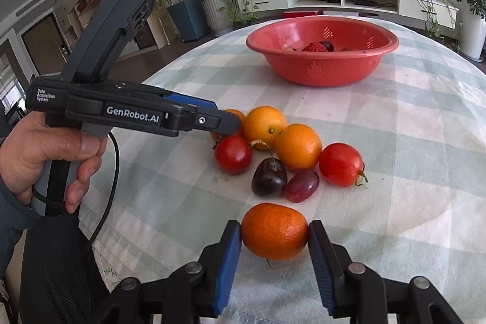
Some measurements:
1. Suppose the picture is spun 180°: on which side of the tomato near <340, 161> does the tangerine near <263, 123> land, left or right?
Right.
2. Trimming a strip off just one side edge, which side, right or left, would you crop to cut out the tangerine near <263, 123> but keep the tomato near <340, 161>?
Left.
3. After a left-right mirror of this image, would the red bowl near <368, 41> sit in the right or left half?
Left.
